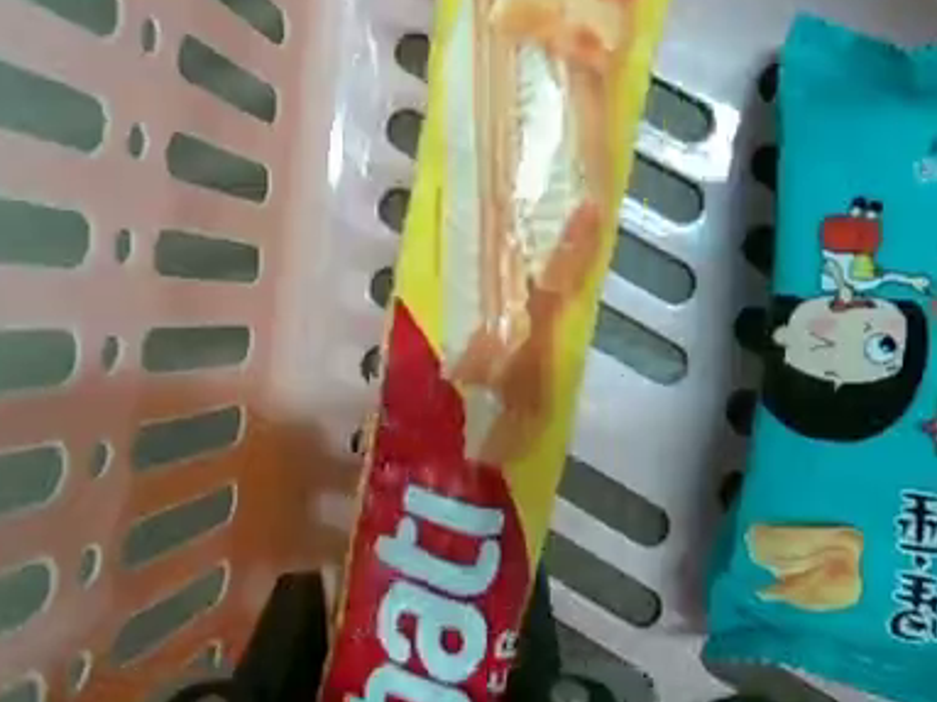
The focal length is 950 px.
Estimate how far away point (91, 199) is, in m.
0.14
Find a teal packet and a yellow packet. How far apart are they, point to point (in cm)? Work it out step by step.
Teal packet: at (899, 375), depth: about 17.6 cm
Yellow packet: at (527, 177), depth: about 10.0 cm
Difference in the image plane: about 7.9 cm
Depth difference = 17.6 - 10.0 = 7.6 cm
Straight-line distance = sqrt(difference in the image plane^2 + depth difference^2) = sqrt(7.9^2 + 7.6^2) = 11.0 cm
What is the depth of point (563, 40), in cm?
9.8
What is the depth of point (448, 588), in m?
0.11
